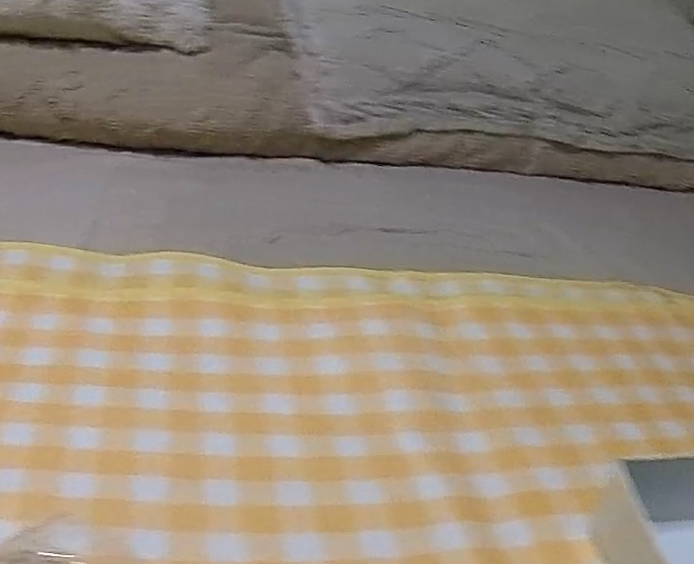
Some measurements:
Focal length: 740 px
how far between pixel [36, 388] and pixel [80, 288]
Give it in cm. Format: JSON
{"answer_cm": 12.1}
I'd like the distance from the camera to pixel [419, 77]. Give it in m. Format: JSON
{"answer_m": 0.866}
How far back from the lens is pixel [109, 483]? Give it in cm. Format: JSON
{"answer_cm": 36.8}
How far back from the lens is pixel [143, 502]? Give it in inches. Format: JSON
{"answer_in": 14.2}
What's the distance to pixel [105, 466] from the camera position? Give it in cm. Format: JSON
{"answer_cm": 37.8}
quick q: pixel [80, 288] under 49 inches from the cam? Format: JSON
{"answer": true}
